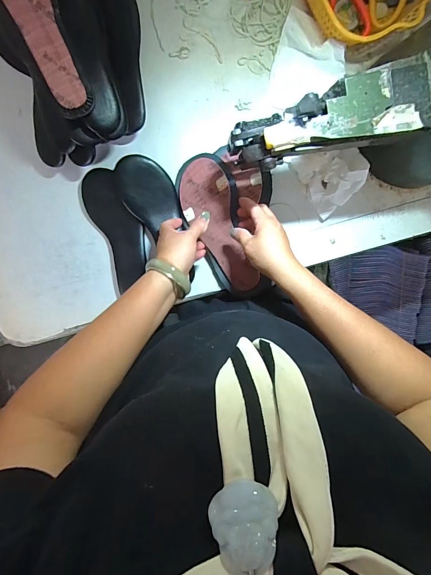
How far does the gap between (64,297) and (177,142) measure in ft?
1.114

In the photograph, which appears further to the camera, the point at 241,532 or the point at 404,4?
the point at 404,4

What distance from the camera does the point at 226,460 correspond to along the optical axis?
165 mm

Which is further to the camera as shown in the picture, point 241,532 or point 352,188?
point 352,188

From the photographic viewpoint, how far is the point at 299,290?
1.309 feet

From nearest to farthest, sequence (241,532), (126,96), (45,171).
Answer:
(241,532), (126,96), (45,171)

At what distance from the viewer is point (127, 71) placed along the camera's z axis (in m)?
0.447

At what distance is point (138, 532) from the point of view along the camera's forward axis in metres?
0.137

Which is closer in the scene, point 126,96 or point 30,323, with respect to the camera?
point 126,96

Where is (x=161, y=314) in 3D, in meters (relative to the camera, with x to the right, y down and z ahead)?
(-0.071, 0.036, 0.403)

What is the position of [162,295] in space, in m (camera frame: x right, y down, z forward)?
(-0.069, 0.010, 0.395)

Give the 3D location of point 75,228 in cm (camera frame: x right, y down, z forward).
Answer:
(-24.5, -10.3, 53.3)

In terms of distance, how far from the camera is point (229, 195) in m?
0.499

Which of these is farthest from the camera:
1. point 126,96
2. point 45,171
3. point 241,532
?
point 45,171

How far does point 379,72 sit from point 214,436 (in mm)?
421

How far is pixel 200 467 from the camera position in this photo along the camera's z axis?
16.0 cm

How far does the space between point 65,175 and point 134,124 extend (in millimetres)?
153

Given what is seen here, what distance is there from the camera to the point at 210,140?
531mm

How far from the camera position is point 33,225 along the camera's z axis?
52.7 cm

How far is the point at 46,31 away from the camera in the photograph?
36.7 cm

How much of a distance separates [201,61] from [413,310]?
1.041 m

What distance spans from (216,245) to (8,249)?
36.2 centimetres

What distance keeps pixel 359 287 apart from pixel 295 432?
44.30 inches
